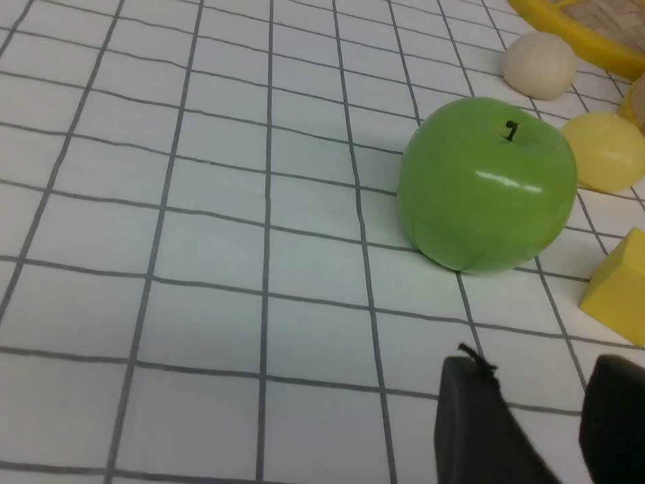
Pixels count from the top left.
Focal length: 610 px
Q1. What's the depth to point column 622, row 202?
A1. The depth is 378 mm.

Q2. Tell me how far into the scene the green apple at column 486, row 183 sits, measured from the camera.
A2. Estimated at 246 mm.

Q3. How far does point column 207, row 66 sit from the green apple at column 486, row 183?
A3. That's roughly 182 mm.

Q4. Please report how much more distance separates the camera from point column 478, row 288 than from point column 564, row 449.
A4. Point column 478, row 288 is farther by 49 mm.

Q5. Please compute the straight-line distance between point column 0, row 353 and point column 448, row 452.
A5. That's roughly 153 mm.

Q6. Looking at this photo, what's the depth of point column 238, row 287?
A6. That's 242 mm.

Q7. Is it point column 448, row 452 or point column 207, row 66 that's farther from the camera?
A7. Point column 207, row 66 is further.

